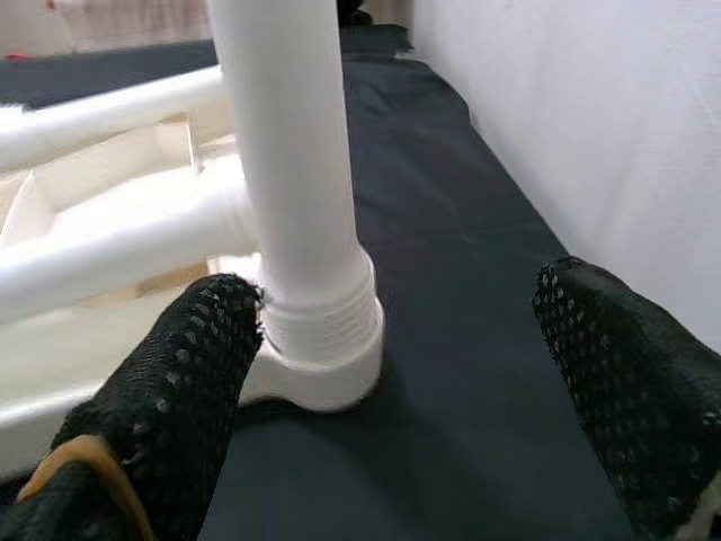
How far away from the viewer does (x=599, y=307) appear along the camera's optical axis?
0.251ft

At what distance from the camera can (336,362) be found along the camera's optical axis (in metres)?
0.181

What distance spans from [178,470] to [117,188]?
329 millimetres

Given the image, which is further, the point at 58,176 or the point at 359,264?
the point at 58,176

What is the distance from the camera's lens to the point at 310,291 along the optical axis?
16.2 cm

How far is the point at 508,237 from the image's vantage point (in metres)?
0.281

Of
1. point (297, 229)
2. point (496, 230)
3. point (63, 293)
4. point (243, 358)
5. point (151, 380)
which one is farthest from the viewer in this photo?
point (496, 230)

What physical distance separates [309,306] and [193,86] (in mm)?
284

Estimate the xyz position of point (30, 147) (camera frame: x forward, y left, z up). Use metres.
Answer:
(0.329, 0.241, 0.088)

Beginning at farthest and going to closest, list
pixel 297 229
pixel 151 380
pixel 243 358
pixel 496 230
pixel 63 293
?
1. pixel 496 230
2. pixel 63 293
3. pixel 297 229
4. pixel 243 358
5. pixel 151 380

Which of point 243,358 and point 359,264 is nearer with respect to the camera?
point 243,358

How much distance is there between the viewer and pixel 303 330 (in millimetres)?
169

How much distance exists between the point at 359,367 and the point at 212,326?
0.384ft

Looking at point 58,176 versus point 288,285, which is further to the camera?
point 58,176

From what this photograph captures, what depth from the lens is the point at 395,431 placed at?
7.39 inches

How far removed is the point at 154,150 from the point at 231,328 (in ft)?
1.068

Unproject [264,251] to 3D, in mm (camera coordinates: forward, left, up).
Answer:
(160, 34, 6)

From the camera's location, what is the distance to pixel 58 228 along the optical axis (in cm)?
30.4

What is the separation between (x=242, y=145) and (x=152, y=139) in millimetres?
269

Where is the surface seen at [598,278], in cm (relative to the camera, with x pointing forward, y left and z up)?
(8.2, -4.3, -0.2)

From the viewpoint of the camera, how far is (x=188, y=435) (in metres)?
0.064

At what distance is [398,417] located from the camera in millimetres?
192

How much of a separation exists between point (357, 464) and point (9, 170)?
32.2 centimetres
